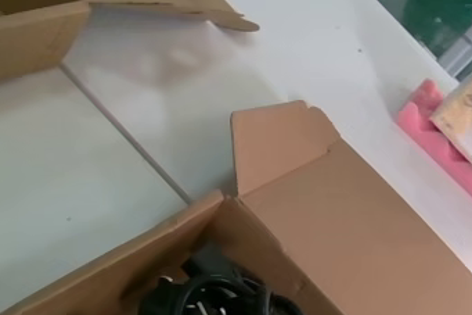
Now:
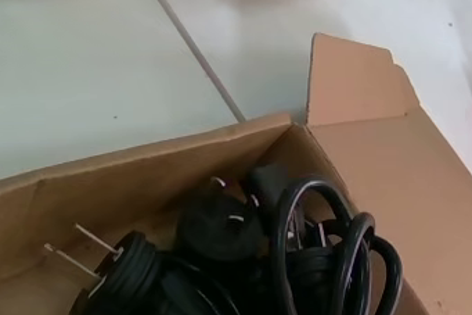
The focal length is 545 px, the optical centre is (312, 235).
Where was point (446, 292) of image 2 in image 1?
[382, 314]
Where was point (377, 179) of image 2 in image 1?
[308, 227]
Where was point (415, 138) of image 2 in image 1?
[340, 173]
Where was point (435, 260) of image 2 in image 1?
[369, 287]
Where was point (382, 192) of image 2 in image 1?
[314, 237]
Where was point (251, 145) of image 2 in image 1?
[192, 225]
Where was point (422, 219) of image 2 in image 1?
[354, 252]
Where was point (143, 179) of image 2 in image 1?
[106, 281]
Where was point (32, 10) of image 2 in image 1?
out of view
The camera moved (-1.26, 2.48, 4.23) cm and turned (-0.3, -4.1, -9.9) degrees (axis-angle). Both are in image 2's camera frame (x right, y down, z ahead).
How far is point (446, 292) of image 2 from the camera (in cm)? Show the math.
Match in image 1: (382, 314)
Lens distortion: small
Corrected for the turn = (382, 314) rotated by (0.3, 4.1, 9.9) degrees = (407, 326)
Parallax in x = 407 − 446 = -39 px
Pixels from centre = 407 − 312 = 95 px
Depth = (focal length × move right − pixels from centre × move ahead) / parallax = (545 × (-1.26) − 95 × 4.23) / (-39) = (-686.7 − 401.85) / (-39) = -1088.55 / (-39) = 27.9 cm
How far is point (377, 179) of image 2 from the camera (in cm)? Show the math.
Match in image 1: (308, 227)
Lens distortion: small
Corrected for the turn = (308, 227) rotated by (0.3, 4.1, 9.9) degrees = (349, 227)
Parallax in y = 227 − 179 = 48 px
Pixels from centre = 227 − 235 = -8 px
Depth = (focal length × move down − pixels from centre × move ahead) / parallax = (545 × 2.48 − (-8) × 4.23) / 48 = (1351.6 − (-33.84)) / 48 = 1385.44 / 48 = 28.9 cm
